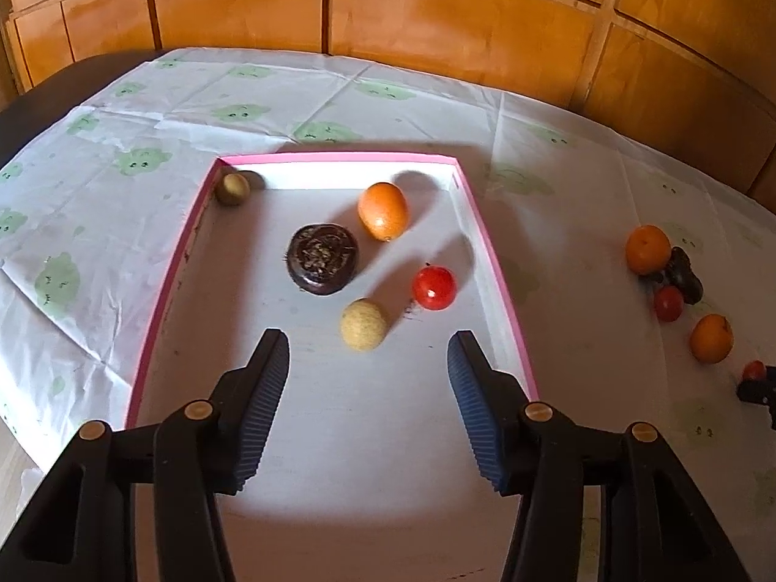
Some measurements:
the dark brown round fruit at column 324, row 251 grip opening ... 4.1 cm.
the red tomato at column 432, row 287 aperture needed ... 2.5 cm.
the smaller tan fruit at column 364, row 326 width ... 2.4 cm.
